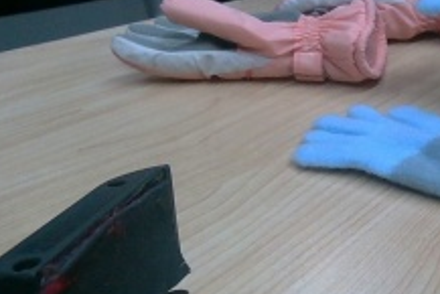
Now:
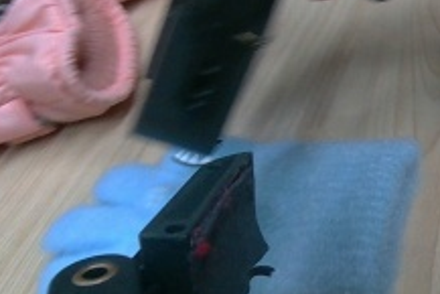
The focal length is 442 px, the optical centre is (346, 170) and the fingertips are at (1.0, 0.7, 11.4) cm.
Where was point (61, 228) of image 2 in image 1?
[322, 119]
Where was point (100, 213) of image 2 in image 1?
[346, 120]
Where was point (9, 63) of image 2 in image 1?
[327, 32]
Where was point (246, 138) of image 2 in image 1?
out of view
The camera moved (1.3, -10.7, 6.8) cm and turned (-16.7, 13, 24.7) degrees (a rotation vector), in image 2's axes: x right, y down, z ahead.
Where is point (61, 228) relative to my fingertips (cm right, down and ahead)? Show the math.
In image 1: (322, 119)
Lens distortion: small
Without the rotation = (322, 119) rotated by (16.7, -13, -24.7) degrees = (163, 18)
Parallax in y = 18 - 228 = -210 px
Pixels from centre = 18 - 170 = -152 px
Depth = (focal length * move down - pixels from centre * move ahead) / parallax = (442 * (-10.7) - (-152) * 6.8) / (-210) = (-4729.4 - (-1033.6)) / (-210) = -3695.8 / (-210) = 17.6 cm
Right of the camera ~ -11.5 cm
Down from the camera ~ 2.3 cm
Offset = (right, down, depth) - fingertips = (-11.5, 2.3, 17.6) - (1.0, 0.7, 11.4) = (-12.5, 1.6, 6.2) cm
Would the fingertips close on that exact spot? no
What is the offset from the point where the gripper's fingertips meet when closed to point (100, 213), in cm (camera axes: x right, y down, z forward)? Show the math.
In image 1: (346, 120)
Lens distortion: small
Without the rotation = (346, 120) rotated by (16.7, -13, -24.7) degrees = (189, 9)
Parallax in y = 9 - 213 = -204 px
Pixels from centre = 9 - 170 = -161 px
Depth = (focal length * move down - pixels from centre * move ahead) / parallax = (442 * (-10.7) - (-161) * 6.8) / (-204) = (-4729.4 - (-1094.8)) / (-204) = -3634.6 / (-204) = 17.8 cm
Right of the camera = (x - centre x) * depth / focal length = (100 - 346) * 17.8 / 442 = -9.9 cm
Down from the camera = (y - centre y) * depth / focal length = (213 - 170) * 17.8 / 442 = 1.7 cm
Offset = (right, down, depth) - fingertips = (-9.9, 1.7, 17.8) - (1.0, 0.7, 11.4) = (-10.9, 1.0, 6.4) cm
Would the fingertips close on that exact spot? no
